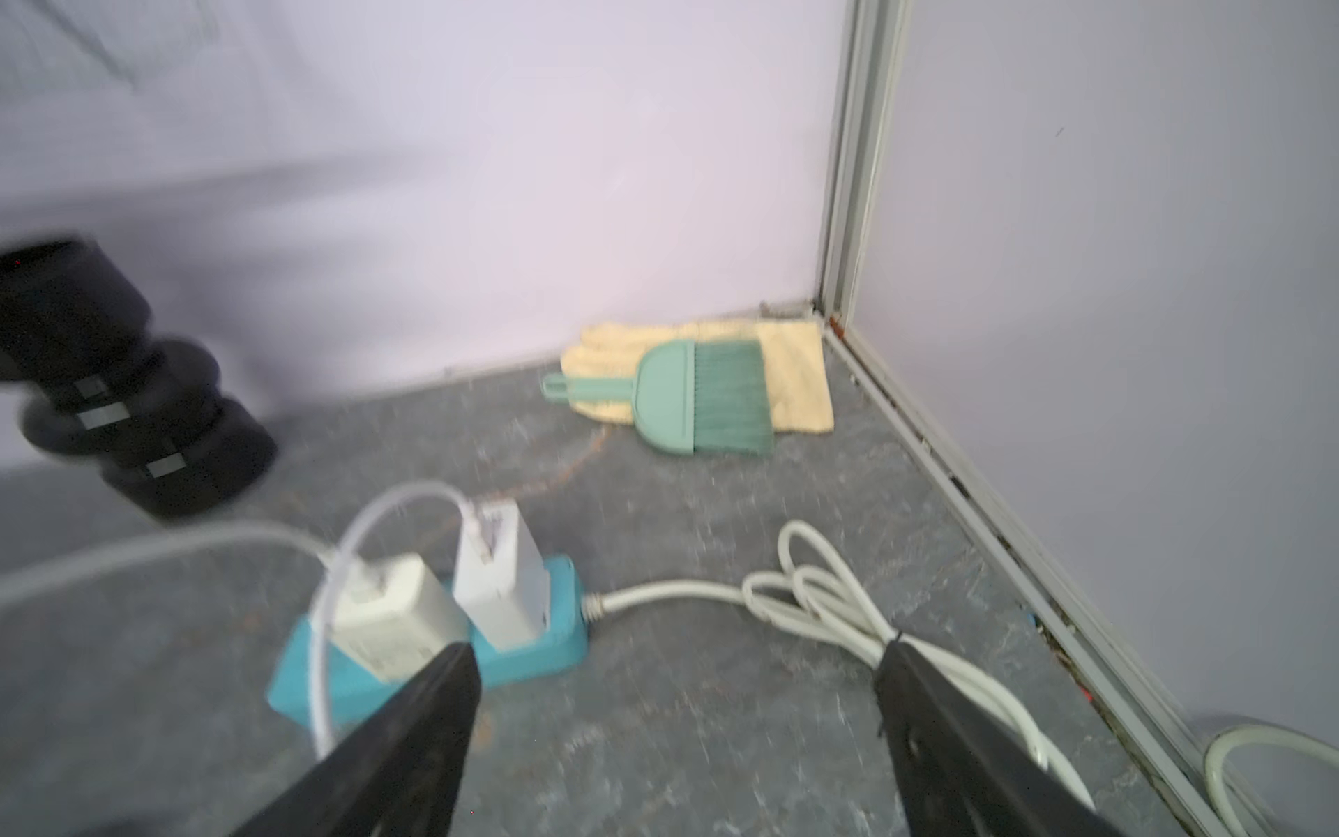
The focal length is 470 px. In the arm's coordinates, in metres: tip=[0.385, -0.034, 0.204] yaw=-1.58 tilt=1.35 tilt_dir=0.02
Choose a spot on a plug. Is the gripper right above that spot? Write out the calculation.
Plug: at (499, 591)
Going straight down, the gripper lands: below the image
Offset right in the image ~ -0.094 m
Offset up in the image ~ 0.076 m
Image right, in the arm's axes = (cos(yaw), sin(yaw)) = (cos(-1.58), sin(-1.58)) = (-0.009, -1.000)
Image up, in the arm's axes = (-sin(yaw), cos(yaw)) = (1.000, -0.009)
Move = offset right * image right + offset up * image up = -0.094 * (-0.009, -1.000) + 0.076 * (1.000, -0.009) = (0.077, 0.093) m
Target = tip + move = (0.385, -0.034) + (0.077, 0.093) = (0.462, 0.059) m
Distance to move = sqrt(0.077**2 + 0.093**2) = 0.121 m
Lined up (within 0.02 m)? 0.121 >= 0.02, so no
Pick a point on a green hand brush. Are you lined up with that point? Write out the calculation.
Green hand brush: at (694, 393)
Going straight down, the gripper lands: below the image
Offset right in the image ~ -0.002 m
Offset up in the image ~ 0.276 m
Image right, in the arm's axes = (cos(yaw), sin(yaw)) = (cos(-1.58), sin(-1.58)) = (-0.009, -1.000)
Image up, in the arm's axes = (-sin(yaw), cos(yaw)) = (1.000, -0.009)
Move = offset right * image right + offset up * image up = -0.002 * (-0.009, -1.000) + 0.276 * (1.000, -0.009) = (0.276, 0.000) m
Target = tip + move = (0.385, -0.034) + (0.276, 0.000) = (0.661, -0.034) m
Distance to move = sqrt(0.276**2 + 0.000**2) = 0.276 m
Lined up (within 0.02 m)? 0.276 >= 0.02, so no
